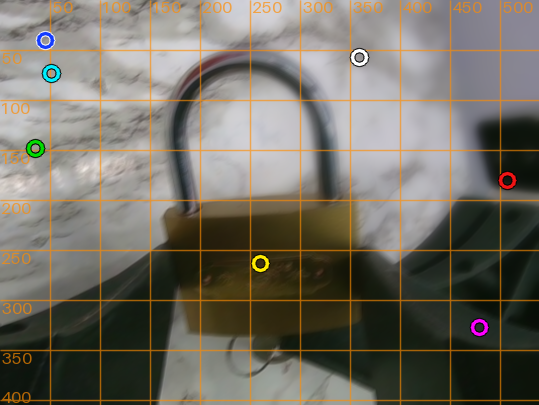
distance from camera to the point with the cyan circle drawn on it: 16.1 centimeters
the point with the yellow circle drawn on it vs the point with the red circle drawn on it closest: The point with the yellow circle drawn on it
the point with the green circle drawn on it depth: 15.4 centimeters
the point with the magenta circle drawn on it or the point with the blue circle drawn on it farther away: The point with the blue circle drawn on it
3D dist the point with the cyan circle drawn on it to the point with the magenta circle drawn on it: 17.2 centimeters
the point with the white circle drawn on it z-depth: 34.3 centimeters
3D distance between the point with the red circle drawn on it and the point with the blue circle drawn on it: 22.9 centimeters
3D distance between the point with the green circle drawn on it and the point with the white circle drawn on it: 27.5 centimeters
